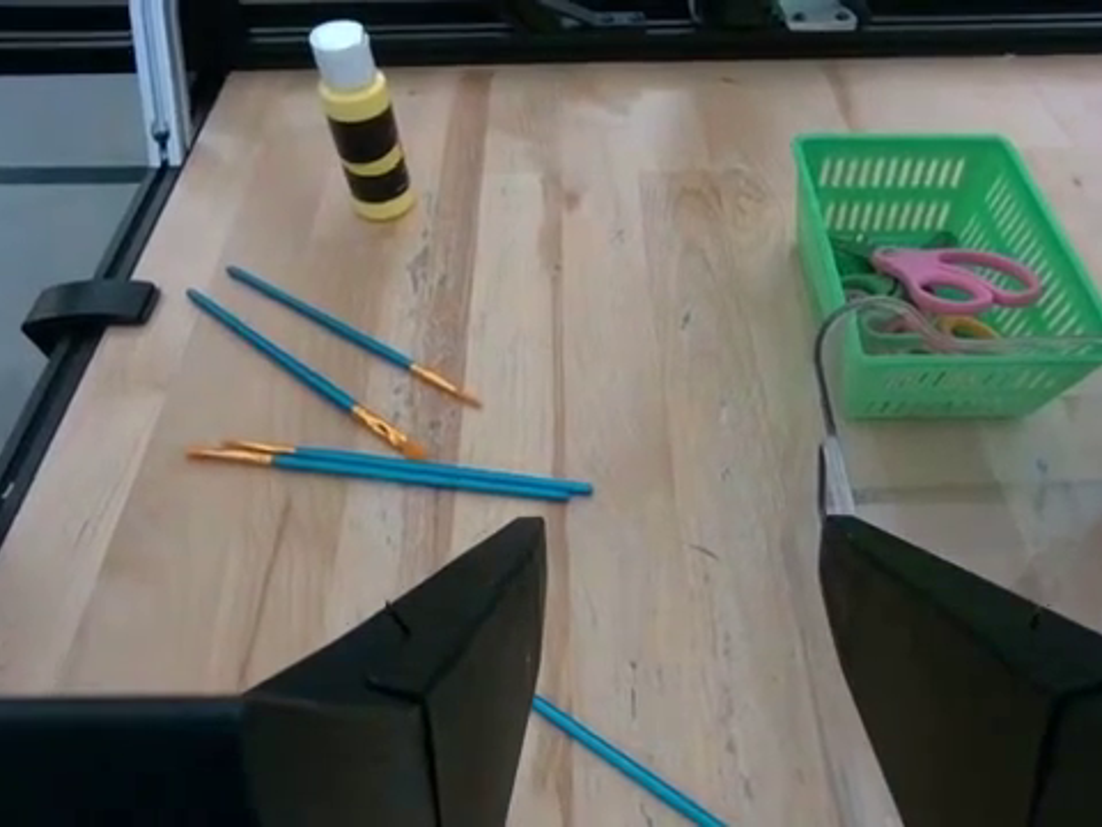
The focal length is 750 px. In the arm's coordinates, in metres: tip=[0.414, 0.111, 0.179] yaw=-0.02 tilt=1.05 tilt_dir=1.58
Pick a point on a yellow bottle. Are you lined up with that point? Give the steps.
Yellow bottle: at (366, 127)
Going straight down, the gripper lands at: (664, 813)
Gap right in the image ≈ -0.141 m
Gap up in the image ≈ 0.299 m
Image right, in the arm's axes = (cos(yaw), sin(yaw)) = (cos(-0.02), sin(-0.02)) = (1.000, -0.020)
Image up, in the arm's axes = (-sin(yaw), cos(yaw)) = (0.020, 1.000)
Move = gap right × image right + gap up × image up = -0.141 × (1.000, -0.020) + 0.299 × (0.020, 1.000) = (-0.135, 0.302) m
Goal = tip + move = (0.414, 0.111) + (-0.135, 0.302) = (0.279, 0.413) m
Distance to move = √((-0.135)² + 0.302²) = 0.331 m
Lined up (within 0.02 m)? 0.331 ≥ 0.02, so no
